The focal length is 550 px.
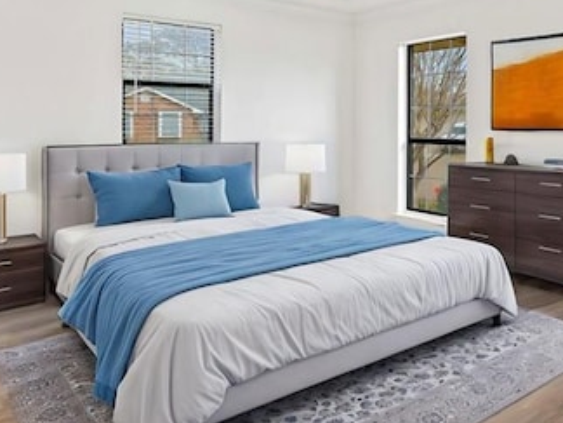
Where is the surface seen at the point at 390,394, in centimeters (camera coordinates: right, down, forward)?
(56, 91, 282)

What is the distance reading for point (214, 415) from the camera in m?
2.49

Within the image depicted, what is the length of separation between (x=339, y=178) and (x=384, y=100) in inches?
42.9

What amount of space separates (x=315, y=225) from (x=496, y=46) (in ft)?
8.34

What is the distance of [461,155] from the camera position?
5592 millimetres

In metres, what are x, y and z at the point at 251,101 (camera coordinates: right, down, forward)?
(-0.29, -1.15, 5.81)

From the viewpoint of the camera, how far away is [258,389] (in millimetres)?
2591

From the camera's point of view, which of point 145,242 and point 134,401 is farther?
point 145,242

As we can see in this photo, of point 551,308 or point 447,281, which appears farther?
point 551,308

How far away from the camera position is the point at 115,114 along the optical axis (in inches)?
202

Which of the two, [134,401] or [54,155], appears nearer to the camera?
[134,401]

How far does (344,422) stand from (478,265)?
134cm

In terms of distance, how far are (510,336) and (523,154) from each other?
210 centimetres

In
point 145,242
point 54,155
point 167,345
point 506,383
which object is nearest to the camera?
point 167,345

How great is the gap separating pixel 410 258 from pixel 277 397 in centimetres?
112

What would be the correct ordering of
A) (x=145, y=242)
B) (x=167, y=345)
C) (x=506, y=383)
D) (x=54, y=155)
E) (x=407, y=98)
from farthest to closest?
(x=407, y=98) > (x=54, y=155) > (x=145, y=242) > (x=506, y=383) > (x=167, y=345)

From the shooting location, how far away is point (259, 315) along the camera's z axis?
2550 millimetres

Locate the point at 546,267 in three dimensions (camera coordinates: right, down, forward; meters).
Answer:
(2.13, 0.45, 4.25)

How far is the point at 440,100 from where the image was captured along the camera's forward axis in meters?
5.77

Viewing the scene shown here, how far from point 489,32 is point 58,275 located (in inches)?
168

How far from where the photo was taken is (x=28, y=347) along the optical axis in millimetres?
3671

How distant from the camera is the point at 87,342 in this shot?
10.7 ft

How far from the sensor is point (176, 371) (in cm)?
236
